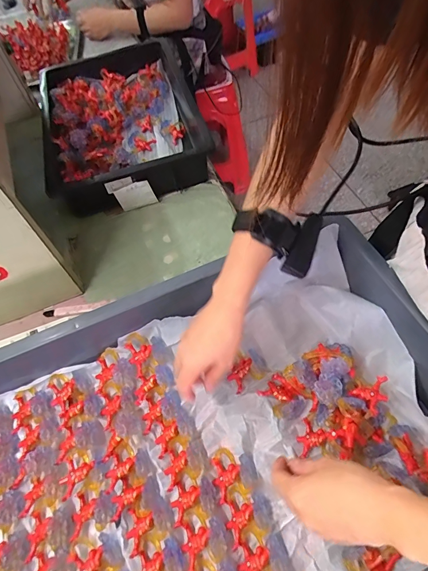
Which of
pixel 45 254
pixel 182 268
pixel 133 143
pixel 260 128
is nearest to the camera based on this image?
pixel 45 254

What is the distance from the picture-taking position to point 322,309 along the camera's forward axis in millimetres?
505

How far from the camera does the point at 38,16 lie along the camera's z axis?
1219 millimetres

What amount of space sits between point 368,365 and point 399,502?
22.8 centimetres

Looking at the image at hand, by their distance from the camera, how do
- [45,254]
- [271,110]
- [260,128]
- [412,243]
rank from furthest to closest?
1. [271,110]
2. [260,128]
3. [45,254]
4. [412,243]

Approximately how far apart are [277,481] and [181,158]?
21.40 inches

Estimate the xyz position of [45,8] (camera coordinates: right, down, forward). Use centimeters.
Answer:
(-57.3, -93.9, 122.3)

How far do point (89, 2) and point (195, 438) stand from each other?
63.47 inches

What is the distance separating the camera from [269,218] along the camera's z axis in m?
0.373

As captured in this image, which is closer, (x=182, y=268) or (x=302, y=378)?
(x=302, y=378)

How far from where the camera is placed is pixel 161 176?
68.7cm

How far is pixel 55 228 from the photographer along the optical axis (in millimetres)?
695

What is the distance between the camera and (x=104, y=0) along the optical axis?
140.4 cm

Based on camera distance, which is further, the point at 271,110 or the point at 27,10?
the point at 271,110

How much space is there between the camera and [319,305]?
51.1 centimetres

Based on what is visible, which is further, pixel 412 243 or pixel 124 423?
pixel 124 423

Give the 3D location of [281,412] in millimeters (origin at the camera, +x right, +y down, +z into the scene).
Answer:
(86, 162, 459)

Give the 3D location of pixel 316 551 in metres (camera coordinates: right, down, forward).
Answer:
(0.110, 0.284, 0.386)

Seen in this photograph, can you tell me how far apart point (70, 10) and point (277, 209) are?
1355 millimetres

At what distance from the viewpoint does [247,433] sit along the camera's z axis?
450 millimetres

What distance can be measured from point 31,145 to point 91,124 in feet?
0.665

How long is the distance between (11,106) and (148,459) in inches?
34.39

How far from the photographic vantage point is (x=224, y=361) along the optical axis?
0.388m
